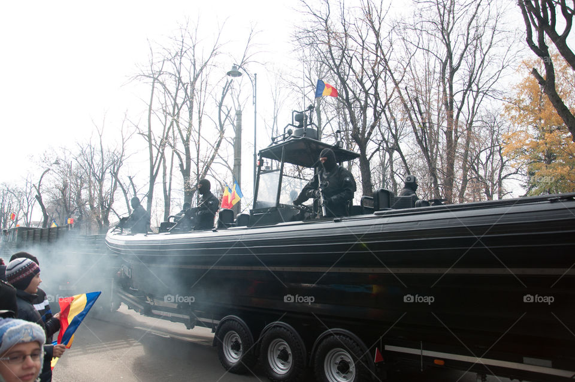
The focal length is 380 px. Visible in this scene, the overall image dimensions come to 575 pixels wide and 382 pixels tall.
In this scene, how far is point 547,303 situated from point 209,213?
5.47 m

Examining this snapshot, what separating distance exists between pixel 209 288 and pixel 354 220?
2.94 m

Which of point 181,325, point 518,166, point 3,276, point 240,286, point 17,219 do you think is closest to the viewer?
point 3,276

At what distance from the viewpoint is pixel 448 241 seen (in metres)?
3.61

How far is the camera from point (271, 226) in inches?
209

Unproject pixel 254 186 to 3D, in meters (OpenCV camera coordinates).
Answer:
(-0.57, -0.08, 6.69)

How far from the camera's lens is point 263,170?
667 centimetres

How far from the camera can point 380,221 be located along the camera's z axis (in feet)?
13.6

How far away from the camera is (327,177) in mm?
5570

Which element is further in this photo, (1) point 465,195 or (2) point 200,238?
(1) point 465,195

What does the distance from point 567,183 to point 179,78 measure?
20309 mm

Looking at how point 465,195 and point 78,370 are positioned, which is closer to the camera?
point 78,370

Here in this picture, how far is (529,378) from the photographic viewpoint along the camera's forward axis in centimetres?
338

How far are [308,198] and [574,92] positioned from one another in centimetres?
2041

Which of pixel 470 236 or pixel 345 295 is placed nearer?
pixel 470 236

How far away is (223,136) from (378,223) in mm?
17926

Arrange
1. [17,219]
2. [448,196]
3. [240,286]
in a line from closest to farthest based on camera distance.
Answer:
1. [240,286]
2. [448,196]
3. [17,219]

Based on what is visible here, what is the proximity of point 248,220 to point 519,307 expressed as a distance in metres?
3.95

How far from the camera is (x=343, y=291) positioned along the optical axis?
4.51 m

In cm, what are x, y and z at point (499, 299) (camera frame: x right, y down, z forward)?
(191, 98, 347)

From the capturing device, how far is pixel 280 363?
5098 mm

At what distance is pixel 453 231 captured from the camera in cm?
358

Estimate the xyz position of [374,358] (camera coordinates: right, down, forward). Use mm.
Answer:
(949, 1833, 4223)
